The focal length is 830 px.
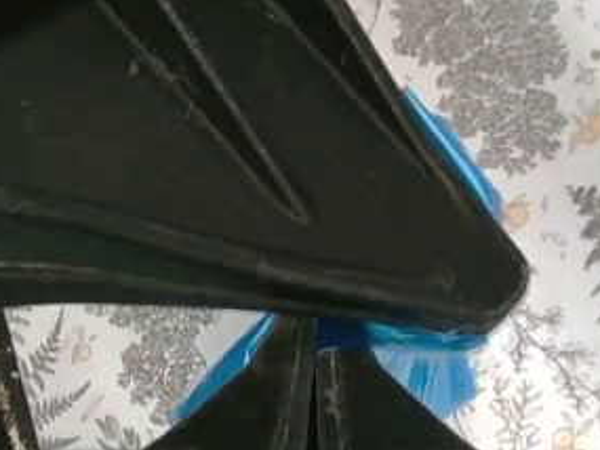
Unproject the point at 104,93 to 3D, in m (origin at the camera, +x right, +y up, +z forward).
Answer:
(-0.027, 0.018, 0.115)

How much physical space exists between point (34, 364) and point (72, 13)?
358 millimetres

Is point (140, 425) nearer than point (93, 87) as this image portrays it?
No

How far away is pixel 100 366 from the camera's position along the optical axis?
1.423 feet

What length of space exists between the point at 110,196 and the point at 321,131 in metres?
0.032

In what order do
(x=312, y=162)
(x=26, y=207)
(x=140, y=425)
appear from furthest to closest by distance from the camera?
(x=140, y=425) → (x=312, y=162) → (x=26, y=207)

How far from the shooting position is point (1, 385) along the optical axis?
1.502 ft

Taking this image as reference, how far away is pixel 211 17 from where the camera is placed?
0.123m

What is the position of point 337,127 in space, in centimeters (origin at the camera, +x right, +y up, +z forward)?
(0.6, 1.4, 12.2)

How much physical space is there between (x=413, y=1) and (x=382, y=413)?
14.75 inches

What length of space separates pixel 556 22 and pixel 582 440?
8.08 inches

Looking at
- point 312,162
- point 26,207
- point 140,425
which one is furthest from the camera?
point 140,425

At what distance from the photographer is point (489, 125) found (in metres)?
0.410

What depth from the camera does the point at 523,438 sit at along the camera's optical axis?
37.3 cm

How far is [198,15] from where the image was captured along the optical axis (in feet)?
0.402

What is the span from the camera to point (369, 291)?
4.52 inches

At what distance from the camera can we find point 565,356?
377mm

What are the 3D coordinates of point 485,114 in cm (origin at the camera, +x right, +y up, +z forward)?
(9.3, 5.6, 41.2)

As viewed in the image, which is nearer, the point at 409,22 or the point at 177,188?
the point at 177,188

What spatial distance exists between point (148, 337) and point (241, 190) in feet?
1.082

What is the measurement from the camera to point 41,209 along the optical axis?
0.099 metres

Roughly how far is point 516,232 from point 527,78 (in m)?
0.079

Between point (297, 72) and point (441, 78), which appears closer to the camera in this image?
point (297, 72)
